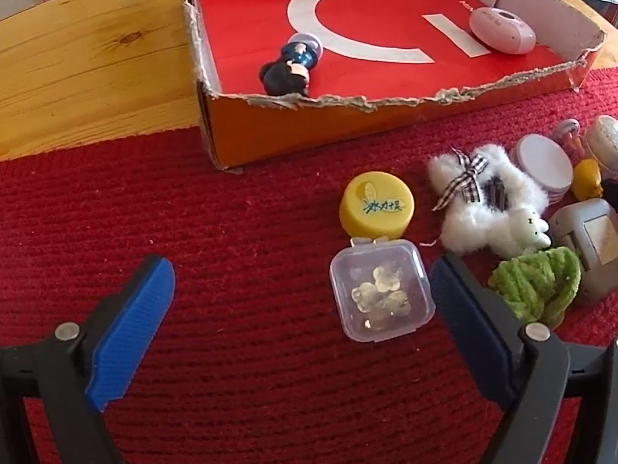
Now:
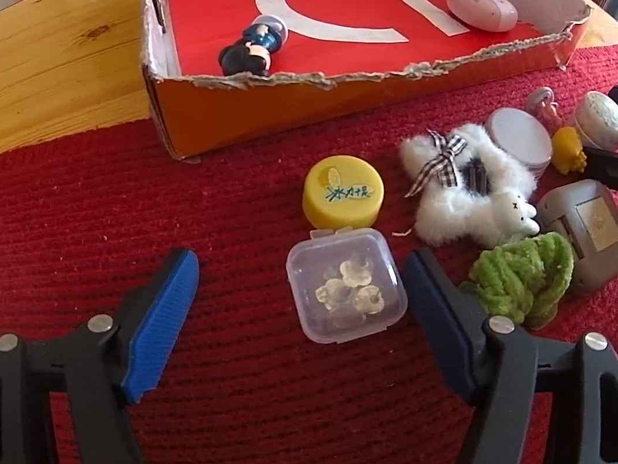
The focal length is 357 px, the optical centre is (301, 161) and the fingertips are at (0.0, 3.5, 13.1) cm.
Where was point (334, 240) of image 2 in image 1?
[372, 248]
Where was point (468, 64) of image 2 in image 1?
[492, 91]
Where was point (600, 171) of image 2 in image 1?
out of view
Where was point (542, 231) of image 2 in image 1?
[553, 245]
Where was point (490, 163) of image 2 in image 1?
[508, 181]
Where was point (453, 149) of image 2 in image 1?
[476, 167]
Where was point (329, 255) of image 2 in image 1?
[368, 262]
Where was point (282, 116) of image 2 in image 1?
[321, 133]
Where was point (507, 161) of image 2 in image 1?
[523, 179]
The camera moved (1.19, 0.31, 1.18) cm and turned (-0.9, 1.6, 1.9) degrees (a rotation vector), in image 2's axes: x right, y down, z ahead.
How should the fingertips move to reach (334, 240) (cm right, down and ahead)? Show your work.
Same point in image 1: (372, 248)
Lens distortion: too large to triangulate
Depth by eye ≈ 11.2 cm
Right of the camera = (x - centre x) × depth / focal length = (334 - 301) × 11.2 / 357 = 1.0 cm
Down from the camera = (y - centre y) × depth / focal length = (240 - 161) × 11.2 / 357 = 2.5 cm
From the fingertips = (right, down, depth) - fingertips = (1.0, 2.5, 11.2) - (0.0, 3.5, 13.1) = (1.0, -1.0, -1.9) cm
Is that point where the fingertips would close? maybe
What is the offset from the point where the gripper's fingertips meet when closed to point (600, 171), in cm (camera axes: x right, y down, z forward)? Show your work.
Same point in image 1: out of view, so can't triangulate
Depth by eye ≈ 13.0 cm
Right of the camera ≈ 14.8 cm
Down from the camera ≈ 0.5 cm
From the fingertips = (right, down, depth) - fingertips = (14.8, 0.5, 13.0) - (0.0, 3.5, 13.1) = (14.8, -3.0, -0.1) cm
Is that point where the fingertips would close? no
